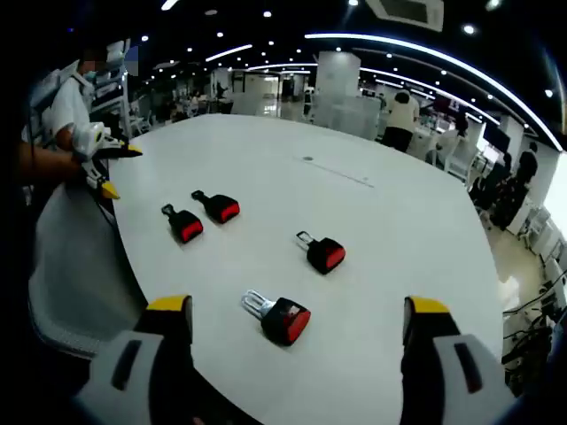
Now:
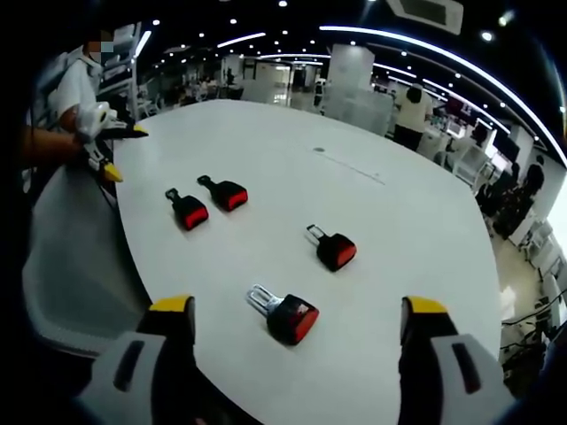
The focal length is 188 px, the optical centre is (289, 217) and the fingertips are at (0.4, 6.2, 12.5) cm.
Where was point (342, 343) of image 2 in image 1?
[335, 342]
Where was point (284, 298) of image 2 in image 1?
[276, 302]
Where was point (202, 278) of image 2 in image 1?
[199, 286]
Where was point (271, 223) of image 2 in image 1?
[263, 232]
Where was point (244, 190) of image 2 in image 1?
[235, 203]
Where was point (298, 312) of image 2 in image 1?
[289, 314]
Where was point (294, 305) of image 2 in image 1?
[286, 307]
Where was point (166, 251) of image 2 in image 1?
[164, 264]
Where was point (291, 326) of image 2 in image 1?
[284, 327]
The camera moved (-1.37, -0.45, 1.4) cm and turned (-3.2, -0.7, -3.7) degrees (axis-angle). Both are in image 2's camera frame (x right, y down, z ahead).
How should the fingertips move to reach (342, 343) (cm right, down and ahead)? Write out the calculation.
In image 1: (335, 342)
Lens distortion: too large to triangulate
Depth by eye ≈ 18.8 cm
Right of the camera ≈ 6.6 cm
Down from the camera ≈ 15.6 cm
Offset = (right, down, depth) - fingertips = (6.6, 15.6, 18.8) - (0.4, 6.2, 12.5) = (6.2, 9.4, 6.3) cm
If I closed now, would that point be between the fingertips? no
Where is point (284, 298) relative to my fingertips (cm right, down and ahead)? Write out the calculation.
In image 1: (276, 302)
Lens distortion: too large to triangulate
Depth by eye ≈ 20.9 cm
Right of the camera ≈ -0.5 cm
Down from the camera ≈ 9.7 cm
Offset = (right, down, depth) - fingertips = (-0.5, 9.7, 20.9) - (0.4, 6.2, 12.5) = (-0.9, 3.5, 8.4) cm
If I closed now, would that point be between the fingertips? no
